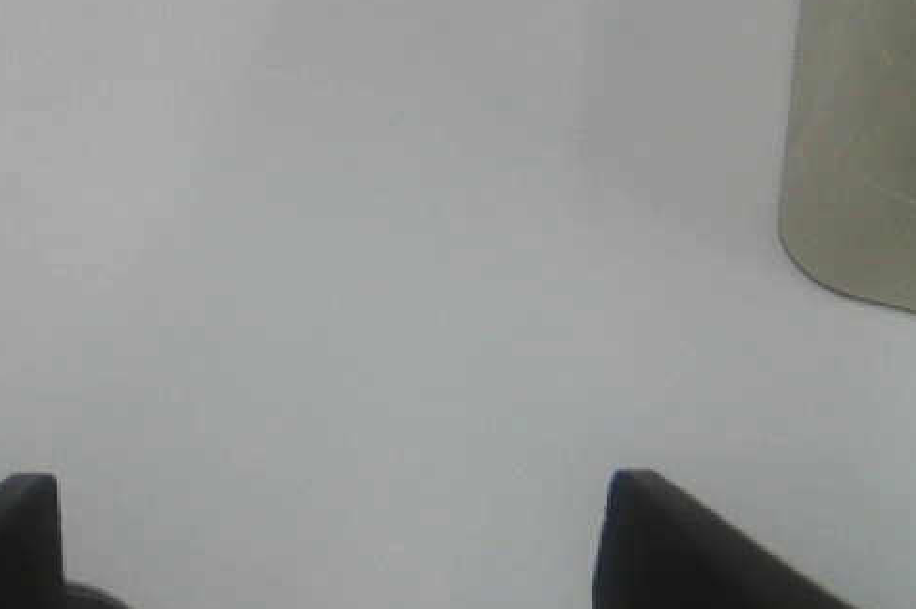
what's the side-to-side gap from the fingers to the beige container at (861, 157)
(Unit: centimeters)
Best guess: 19.4 centimeters right.
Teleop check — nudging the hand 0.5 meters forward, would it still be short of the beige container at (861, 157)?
Nope.
